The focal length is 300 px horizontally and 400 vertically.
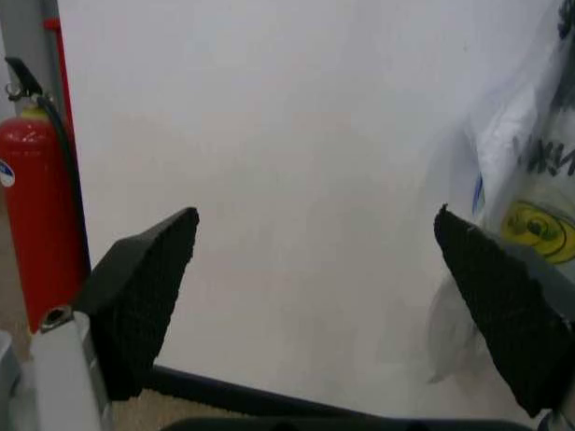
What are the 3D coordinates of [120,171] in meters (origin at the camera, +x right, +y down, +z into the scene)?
(-0.309, -0.061, 0.565)

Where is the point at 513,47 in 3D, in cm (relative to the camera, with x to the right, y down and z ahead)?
(31.3, -17.4, 41.7)

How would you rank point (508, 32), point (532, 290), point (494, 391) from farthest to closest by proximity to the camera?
point (494, 391) > point (508, 32) > point (532, 290)

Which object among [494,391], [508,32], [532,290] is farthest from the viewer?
[494,391]

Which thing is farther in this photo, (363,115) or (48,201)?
(48,201)

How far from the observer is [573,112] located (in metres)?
0.401

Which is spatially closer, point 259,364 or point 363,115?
point 363,115

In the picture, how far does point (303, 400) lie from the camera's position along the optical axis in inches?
23.66

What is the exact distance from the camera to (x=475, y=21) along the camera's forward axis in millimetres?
418

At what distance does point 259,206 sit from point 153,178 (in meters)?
0.202

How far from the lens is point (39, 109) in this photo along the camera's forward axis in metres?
0.579

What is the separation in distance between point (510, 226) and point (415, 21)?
26.7cm

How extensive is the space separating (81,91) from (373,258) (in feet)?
1.845

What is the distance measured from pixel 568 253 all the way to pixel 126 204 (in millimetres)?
720

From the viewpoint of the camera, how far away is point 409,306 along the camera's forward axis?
0.523 metres

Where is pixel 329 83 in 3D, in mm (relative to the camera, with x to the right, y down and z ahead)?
(64, -152, 469)

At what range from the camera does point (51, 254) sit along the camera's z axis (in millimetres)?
607

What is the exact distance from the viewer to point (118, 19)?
0.504 metres

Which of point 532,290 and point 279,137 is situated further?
point 279,137

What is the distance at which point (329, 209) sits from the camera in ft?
1.677

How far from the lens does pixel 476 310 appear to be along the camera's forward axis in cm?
10.1

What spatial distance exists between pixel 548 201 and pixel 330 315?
1.151 ft

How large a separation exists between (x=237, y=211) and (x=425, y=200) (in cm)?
31.3
